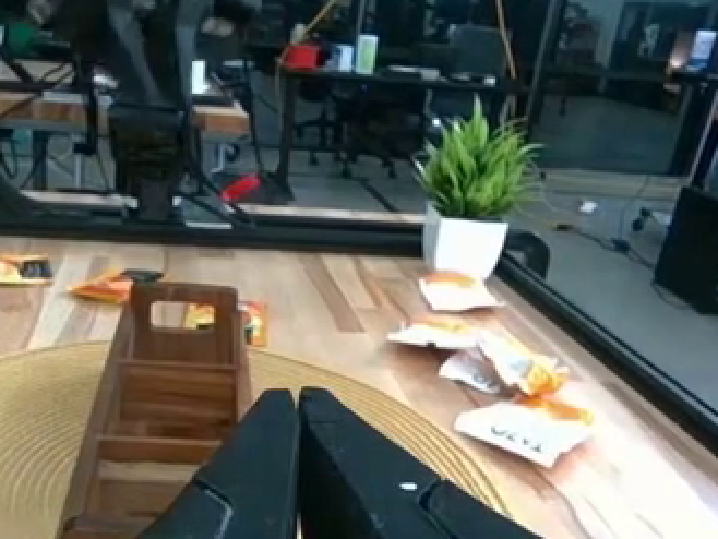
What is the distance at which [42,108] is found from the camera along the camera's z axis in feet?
4.912

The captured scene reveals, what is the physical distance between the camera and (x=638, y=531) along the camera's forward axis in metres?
0.377

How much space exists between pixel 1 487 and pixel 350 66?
3.379m

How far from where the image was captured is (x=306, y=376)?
18.80 inches

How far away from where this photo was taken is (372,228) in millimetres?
800

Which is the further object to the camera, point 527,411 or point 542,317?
point 542,317

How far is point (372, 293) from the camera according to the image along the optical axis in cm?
65.8

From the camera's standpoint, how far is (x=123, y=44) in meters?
0.413

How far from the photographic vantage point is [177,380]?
35.1 cm

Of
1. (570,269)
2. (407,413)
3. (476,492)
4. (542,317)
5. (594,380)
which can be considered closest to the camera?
(476,492)

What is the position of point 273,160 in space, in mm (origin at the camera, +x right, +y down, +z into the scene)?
(-465, -582, 3811)

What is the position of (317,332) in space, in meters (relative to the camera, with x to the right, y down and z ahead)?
(-0.034, 0.050, 0.557)

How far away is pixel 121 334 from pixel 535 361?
297 mm

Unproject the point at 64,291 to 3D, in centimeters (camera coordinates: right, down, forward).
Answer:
(-24.6, 1.7, 56.2)

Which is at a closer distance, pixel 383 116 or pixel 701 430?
pixel 701 430

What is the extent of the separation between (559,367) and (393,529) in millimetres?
504

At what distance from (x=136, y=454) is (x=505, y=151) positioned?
19.42 inches

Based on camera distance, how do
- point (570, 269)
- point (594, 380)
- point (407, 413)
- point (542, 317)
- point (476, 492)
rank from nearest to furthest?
1. point (476, 492)
2. point (407, 413)
3. point (594, 380)
4. point (542, 317)
5. point (570, 269)

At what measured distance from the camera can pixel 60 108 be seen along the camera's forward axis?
1.508 meters

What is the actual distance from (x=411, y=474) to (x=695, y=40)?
4243 mm

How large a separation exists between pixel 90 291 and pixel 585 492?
392 mm

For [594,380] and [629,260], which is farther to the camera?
[629,260]

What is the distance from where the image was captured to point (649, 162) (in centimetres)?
446.7
